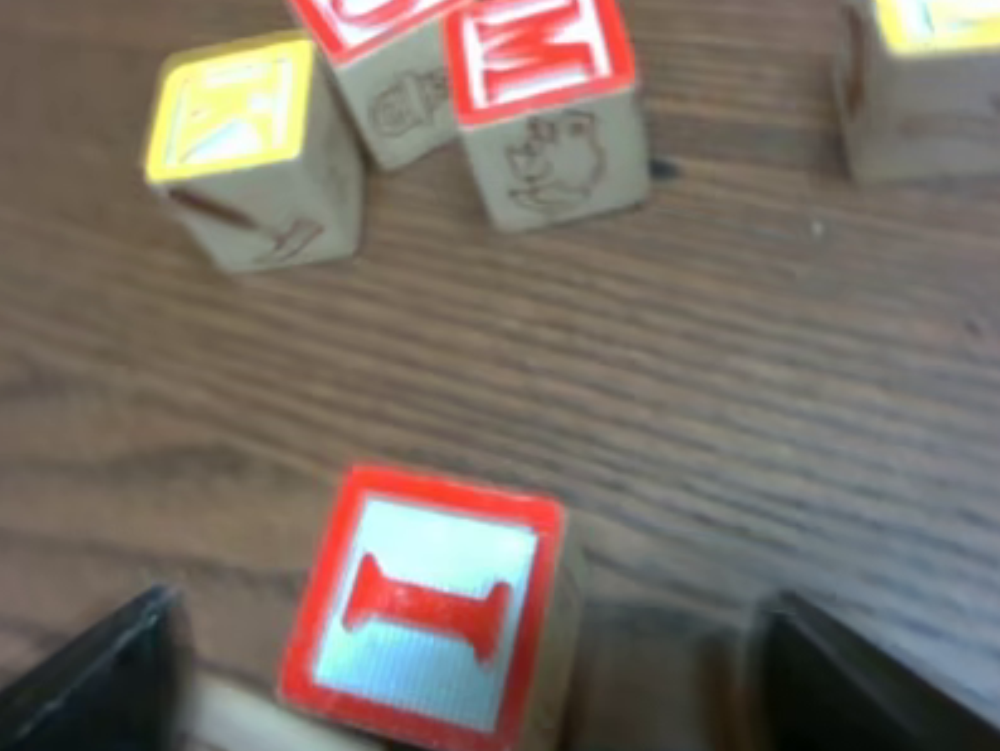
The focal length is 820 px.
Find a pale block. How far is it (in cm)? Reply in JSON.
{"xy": [253, 167], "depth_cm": 13.9}
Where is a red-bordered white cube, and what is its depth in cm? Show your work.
Position in the image: (537, 44)
Edge pixels: (459, 124), (634, 80)
Size in the image = √((634 − 459)² + (124 − 80)²) = 180 px
Actual size ≈ 2.9 cm
Depth = focal length × actual size ÷ size in the image = 820 × 2.9 ÷ 180 = 13.2 cm
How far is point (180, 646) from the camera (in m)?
0.09
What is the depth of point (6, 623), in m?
0.14
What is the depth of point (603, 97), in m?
0.13
